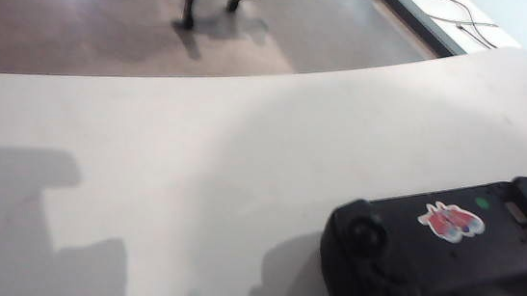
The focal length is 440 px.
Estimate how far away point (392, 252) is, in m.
0.281
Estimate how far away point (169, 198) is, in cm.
31.9
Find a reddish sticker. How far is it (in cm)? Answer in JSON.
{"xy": [451, 222], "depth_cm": 32.3}
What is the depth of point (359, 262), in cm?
27.1
